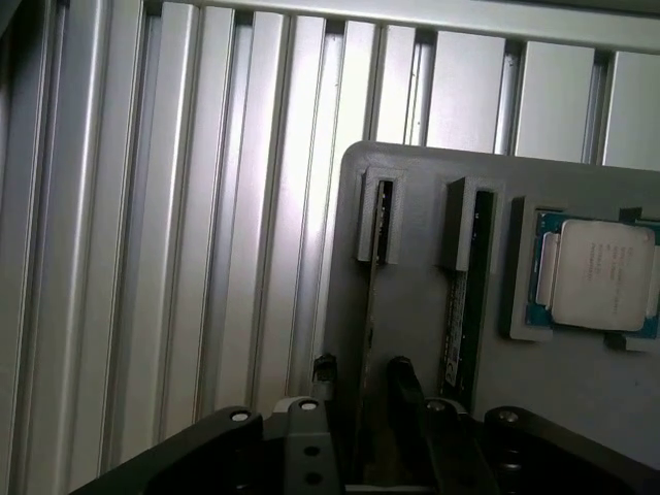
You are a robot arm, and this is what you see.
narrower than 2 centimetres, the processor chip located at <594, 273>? No.
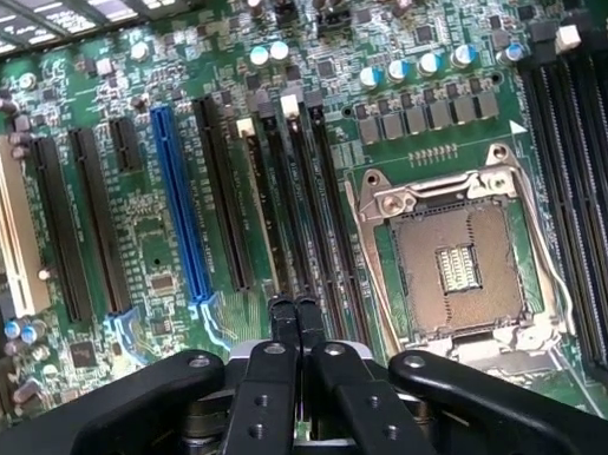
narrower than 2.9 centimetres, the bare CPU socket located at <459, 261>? No.
